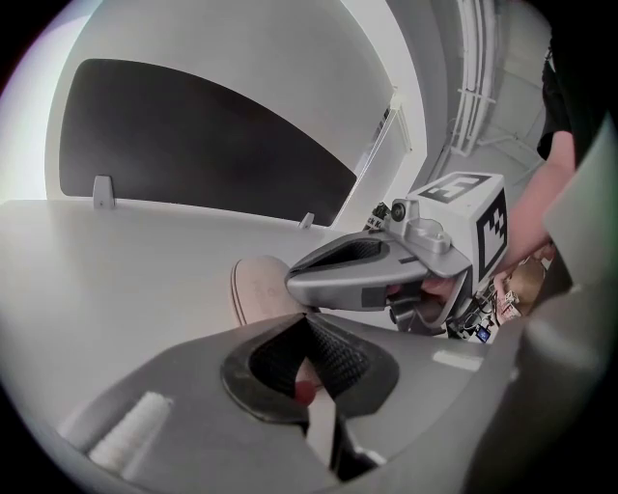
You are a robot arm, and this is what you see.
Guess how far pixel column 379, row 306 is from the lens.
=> approx. 0.096m
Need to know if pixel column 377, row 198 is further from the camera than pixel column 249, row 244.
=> yes
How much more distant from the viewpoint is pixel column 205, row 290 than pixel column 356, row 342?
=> approx. 0.088m
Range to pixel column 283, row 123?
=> approx. 0.253m
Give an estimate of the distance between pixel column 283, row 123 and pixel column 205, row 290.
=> approx. 0.340m
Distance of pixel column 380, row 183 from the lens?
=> approx. 1.243m
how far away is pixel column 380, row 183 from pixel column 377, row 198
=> approx. 0.159m
